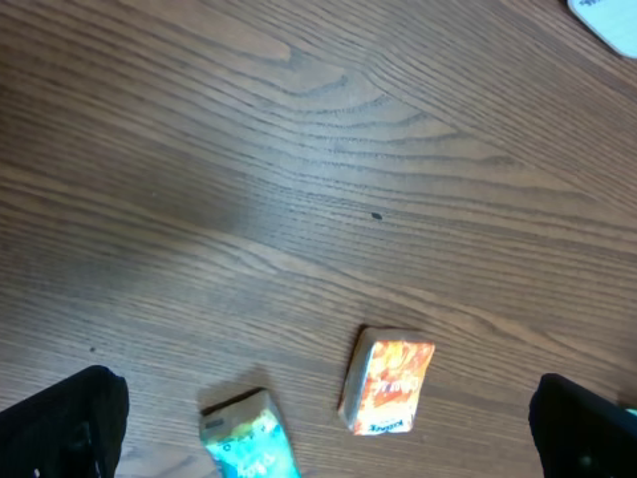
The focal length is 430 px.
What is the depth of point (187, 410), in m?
0.296
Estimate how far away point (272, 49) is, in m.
0.259
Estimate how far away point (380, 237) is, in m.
0.308
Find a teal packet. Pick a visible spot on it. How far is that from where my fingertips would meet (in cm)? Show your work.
Where the fingertips would meet: pixel (320, 393), depth ≈ 9.5 cm
Teal packet: pixel (240, 430), depth ≈ 27.9 cm
Forward = object depth - fingertip depth = 27.9 - 9.5 = 18.4 cm
Right of the fingertips ≈ -5.3 cm
Down from the fingertips ≈ 9.0 cm
Distance = √(forward² + right² + down²) = √(18.4² + (-5.3)² + 9.0²) = 21.2 cm
